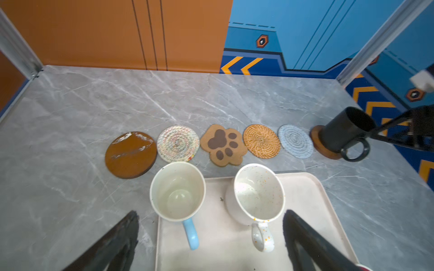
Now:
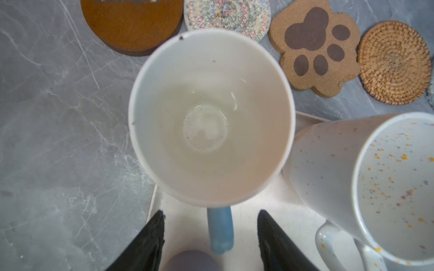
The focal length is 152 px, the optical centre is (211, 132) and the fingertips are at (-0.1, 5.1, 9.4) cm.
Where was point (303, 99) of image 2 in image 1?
[227, 170]
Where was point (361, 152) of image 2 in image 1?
[234, 185]
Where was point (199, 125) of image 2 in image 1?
[176, 196]
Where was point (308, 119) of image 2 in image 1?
[228, 179]
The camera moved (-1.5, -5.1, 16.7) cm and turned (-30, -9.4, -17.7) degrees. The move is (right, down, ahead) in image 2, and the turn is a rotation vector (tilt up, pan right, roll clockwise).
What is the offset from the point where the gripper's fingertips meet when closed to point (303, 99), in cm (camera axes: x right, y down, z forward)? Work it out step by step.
In image 1: (227, 170)
Lens distortion: small
With the camera's turn undone = (227, 170) rotated by (30, 9.4, 17.7) degrees = (253, 97)
Disparity in x = 253 − 303 = -50 px
Pixels from centre = 253 − 211 = 42 px
Depth = (focal length × move right − pixels from centre × move ahead) ÷ disparity = (152 × (-1.5) − 42 × 16.7) ÷ (-50) = (-228 − 701.4) ÷ (-50) = -929.4 ÷ (-50) = 18.6 cm
Right of the camera ≈ 11.2 cm
Down from the camera ≈ -3.8 cm
Offset = (right, down, depth) − fingertips = (11.2, -3.8, 18.6) − (-0.1, 5.1, 9.4) = (11.3, -8.9, 9.2) cm
Between the fingers? no
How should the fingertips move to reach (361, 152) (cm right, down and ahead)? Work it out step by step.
In image 1: (234, 185)
Lens distortion: small
With the camera's turn undone = (234, 185) rotated by (30, 9.4, 17.7) degrees = (254, 113)
Disparity in x = 254 − 361 = -107 px
Pixels from centre = 254 − 211 = 43 px
Depth = (focal length × move right − pixels from centre × move ahead) ÷ disparity = (152 × (-1.5) − 43 × 16.7) ÷ (-107) = (-228 − 718.1) ÷ (-107) = -946.1 ÷ (-107) = 8.8 cm
Right of the camera = (x − centre x) × depth ÷ focal length = (361 − 211) × 8.8 ÷ 152 = 8.7 cm
Down from the camera = (y − centre y) × depth ÷ focal length = (152 − 132) × 8.8 ÷ 152 = 1.2 cm
Offset = (right, down, depth) − fingertips = (8.7, 1.2, 8.8) − (-0.1, 5.1, 9.4) = (8.8, -3.9, -0.6) cm
Between the fingers? no
